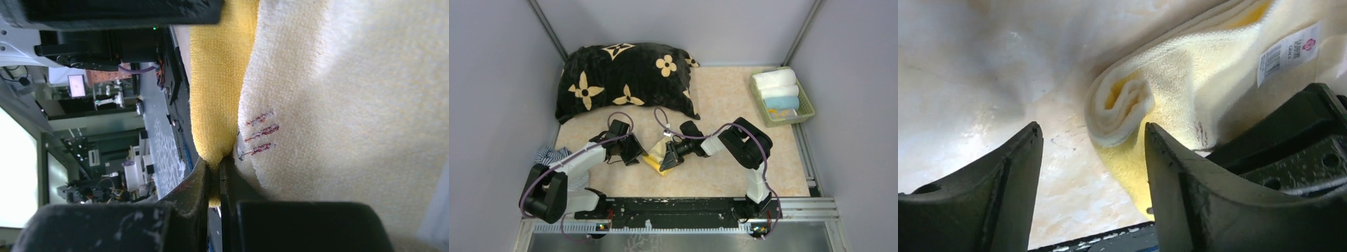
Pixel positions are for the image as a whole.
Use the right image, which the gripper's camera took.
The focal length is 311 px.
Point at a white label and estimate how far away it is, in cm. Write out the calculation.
Location: (1289, 47)
Endpoints: (1258, 68), (1320, 37)
Size in pixels = sqrt((1320 - 1258)**2 + (68 - 37)**2) = 69 px
Physical size ~ 4.8 cm
Depth = focal length * physical size / size in pixels = 311 * 4.8 / 69 = 21.6 cm
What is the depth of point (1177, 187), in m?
0.092
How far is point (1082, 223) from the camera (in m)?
0.267
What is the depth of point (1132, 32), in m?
0.154
